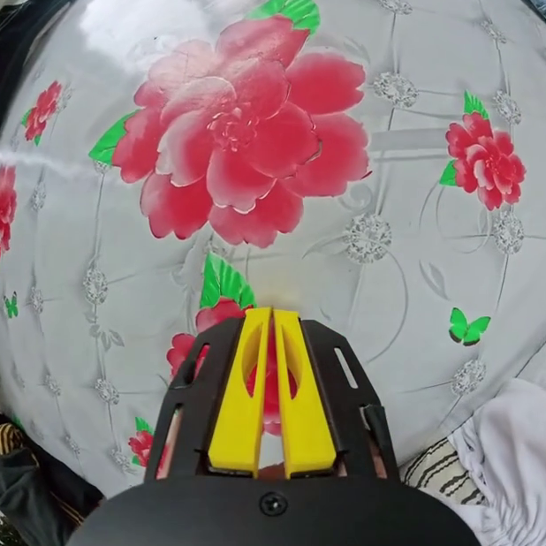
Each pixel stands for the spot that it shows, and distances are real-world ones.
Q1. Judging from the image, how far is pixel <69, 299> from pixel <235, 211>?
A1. roughly 21 centimeters

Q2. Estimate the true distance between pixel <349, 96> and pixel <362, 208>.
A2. roughly 9 centimeters

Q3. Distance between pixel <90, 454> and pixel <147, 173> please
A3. roughly 40 centimeters

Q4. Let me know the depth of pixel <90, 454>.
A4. roughly 25 centimeters

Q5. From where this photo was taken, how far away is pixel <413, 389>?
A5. roughly 17 centimeters

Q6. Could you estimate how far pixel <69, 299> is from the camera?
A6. roughly 21 centimeters

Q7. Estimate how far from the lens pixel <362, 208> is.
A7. roughly 16 centimeters

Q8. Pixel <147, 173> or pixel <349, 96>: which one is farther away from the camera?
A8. pixel <147, 173>

